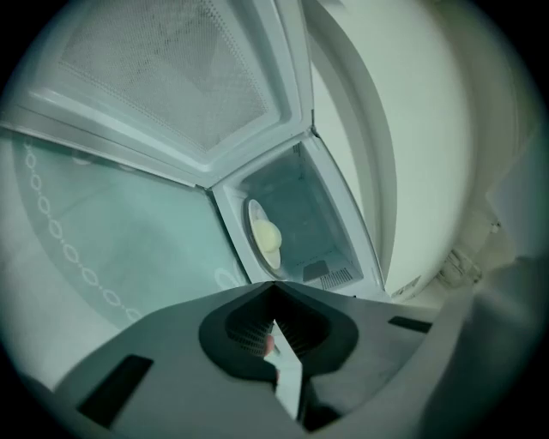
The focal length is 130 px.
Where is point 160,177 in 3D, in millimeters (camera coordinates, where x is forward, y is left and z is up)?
(165, 184, 69)

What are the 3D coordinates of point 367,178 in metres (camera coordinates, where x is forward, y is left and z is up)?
(0.695, -0.591, 0.258)

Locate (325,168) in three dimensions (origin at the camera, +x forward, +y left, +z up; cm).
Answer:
(20.5, -8.8, 8.7)

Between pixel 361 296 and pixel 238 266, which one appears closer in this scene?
pixel 361 296

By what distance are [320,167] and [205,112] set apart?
0.616ft

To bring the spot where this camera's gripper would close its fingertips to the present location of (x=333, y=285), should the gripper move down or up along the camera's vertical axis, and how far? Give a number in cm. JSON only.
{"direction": "down", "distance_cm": 7.9}

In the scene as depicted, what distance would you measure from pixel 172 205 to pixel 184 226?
0.130 ft

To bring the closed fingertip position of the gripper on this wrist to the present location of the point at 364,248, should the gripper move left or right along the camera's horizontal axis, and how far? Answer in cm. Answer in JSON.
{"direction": "right", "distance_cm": 14.8}

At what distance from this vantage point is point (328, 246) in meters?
0.427

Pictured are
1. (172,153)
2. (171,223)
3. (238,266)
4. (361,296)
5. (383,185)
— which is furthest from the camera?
(383,185)

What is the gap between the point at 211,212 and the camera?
0.259 m

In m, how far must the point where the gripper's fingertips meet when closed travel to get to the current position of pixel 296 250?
0.365

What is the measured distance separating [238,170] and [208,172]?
6.0 cm

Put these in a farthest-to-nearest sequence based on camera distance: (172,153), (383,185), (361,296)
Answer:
(383,185), (361,296), (172,153)

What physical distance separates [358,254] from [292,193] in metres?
0.315

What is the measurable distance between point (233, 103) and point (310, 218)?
39.9 centimetres

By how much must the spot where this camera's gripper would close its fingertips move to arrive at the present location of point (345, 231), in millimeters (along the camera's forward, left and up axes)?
(99, -116, 33)

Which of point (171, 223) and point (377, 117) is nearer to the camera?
point (171, 223)

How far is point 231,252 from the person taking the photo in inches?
10.36

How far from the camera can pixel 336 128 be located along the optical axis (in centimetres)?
56.0

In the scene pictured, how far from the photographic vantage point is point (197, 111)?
108 millimetres

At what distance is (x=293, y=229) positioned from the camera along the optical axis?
466 mm

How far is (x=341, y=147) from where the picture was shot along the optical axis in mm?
610

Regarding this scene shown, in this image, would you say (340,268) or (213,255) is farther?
(340,268)

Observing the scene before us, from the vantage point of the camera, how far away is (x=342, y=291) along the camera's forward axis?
20.6cm

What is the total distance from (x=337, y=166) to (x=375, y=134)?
0.670m

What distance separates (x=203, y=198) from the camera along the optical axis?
0.252 m
